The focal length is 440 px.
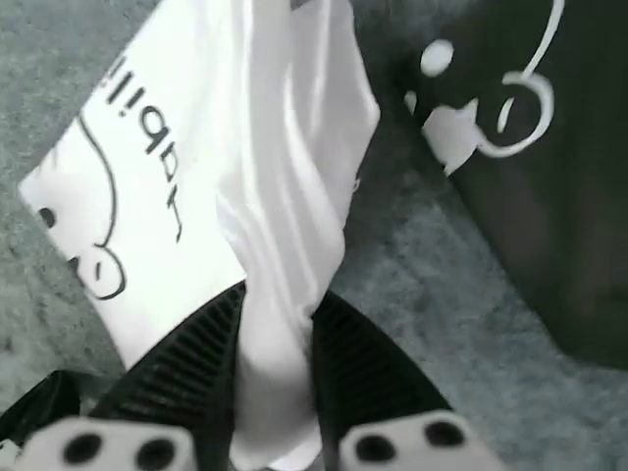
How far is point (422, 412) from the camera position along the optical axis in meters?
0.083

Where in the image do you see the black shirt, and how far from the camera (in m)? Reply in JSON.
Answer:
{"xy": [534, 148], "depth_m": 0.160}

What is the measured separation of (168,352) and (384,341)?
0.160 ft

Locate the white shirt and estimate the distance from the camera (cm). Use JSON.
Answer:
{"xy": [265, 178], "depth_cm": 11.1}

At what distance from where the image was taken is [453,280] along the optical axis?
0.191 meters

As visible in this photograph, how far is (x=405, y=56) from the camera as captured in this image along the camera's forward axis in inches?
6.89

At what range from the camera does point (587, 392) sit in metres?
0.191

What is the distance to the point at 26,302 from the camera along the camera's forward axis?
240mm

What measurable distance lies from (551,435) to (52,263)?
0.253 meters

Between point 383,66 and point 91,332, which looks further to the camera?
point 91,332

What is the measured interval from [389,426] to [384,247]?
0.399 feet

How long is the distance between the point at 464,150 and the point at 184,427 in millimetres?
135

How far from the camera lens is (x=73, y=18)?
0.652ft

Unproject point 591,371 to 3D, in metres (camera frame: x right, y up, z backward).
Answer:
(0.119, -0.060, -0.189)

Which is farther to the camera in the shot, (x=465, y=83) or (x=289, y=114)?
(x=465, y=83)

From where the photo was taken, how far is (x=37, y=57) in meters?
0.206

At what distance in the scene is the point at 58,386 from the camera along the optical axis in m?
0.225

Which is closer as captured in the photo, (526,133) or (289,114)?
(289,114)

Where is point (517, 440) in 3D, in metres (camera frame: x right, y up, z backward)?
(0.094, -0.095, -0.202)
